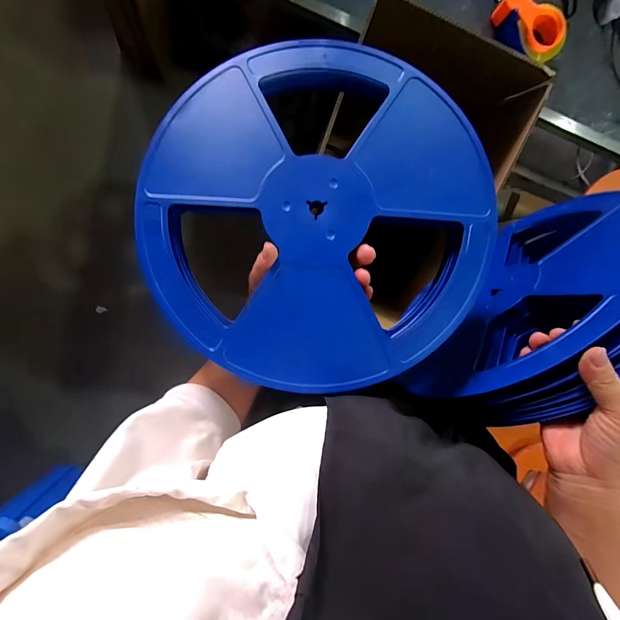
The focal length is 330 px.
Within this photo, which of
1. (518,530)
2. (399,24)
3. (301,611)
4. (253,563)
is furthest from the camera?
(399,24)

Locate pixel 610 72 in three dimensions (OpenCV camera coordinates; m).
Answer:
(0.736, -0.583, 0.836)

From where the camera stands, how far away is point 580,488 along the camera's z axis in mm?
270

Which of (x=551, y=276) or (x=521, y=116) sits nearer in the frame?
(x=551, y=276)

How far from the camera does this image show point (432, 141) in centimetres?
31.2

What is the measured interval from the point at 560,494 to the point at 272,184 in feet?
1.19

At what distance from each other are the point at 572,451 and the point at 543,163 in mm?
1579

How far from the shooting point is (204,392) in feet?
1.08

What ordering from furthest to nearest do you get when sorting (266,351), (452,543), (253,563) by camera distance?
(266,351) > (452,543) > (253,563)

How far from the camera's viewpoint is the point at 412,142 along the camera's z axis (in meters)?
0.31

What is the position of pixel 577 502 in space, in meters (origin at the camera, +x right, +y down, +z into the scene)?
(0.216, 0.155, 0.272)

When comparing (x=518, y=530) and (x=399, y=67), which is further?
(x=399, y=67)

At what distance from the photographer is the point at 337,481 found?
0.20 meters

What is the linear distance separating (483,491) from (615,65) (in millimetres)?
1132

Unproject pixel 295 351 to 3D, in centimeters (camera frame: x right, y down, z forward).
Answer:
(-1.4, 3.9, 31.2)

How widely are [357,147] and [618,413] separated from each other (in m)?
0.30

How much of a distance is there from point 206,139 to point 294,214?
4.75 inches

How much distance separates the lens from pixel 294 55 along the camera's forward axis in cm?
31.3

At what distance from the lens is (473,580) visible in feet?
0.59

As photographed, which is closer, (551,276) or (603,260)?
(603,260)

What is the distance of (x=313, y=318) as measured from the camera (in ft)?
1.01

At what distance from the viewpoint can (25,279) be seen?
128.9 centimetres

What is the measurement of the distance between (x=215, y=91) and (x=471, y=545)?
0.41 meters
